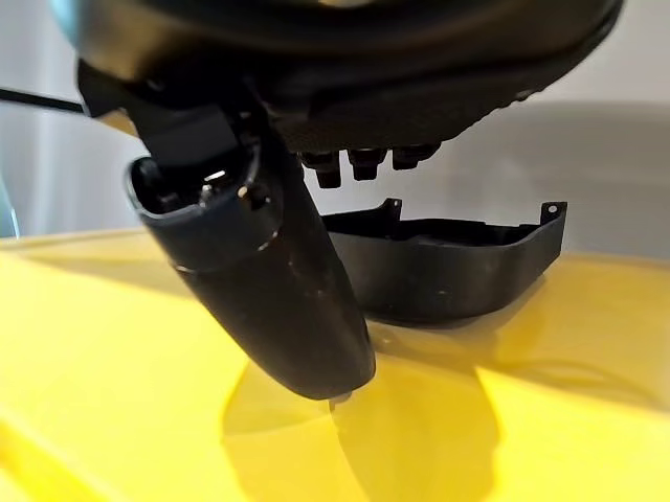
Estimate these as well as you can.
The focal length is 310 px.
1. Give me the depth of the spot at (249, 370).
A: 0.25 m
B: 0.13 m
B: 0.13 m
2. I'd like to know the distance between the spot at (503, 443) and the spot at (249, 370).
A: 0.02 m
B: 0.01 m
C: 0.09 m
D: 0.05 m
C: 0.09 m
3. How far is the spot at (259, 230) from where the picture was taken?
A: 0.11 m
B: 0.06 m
B: 0.06 m
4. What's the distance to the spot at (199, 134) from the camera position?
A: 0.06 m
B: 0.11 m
A: 0.06 m
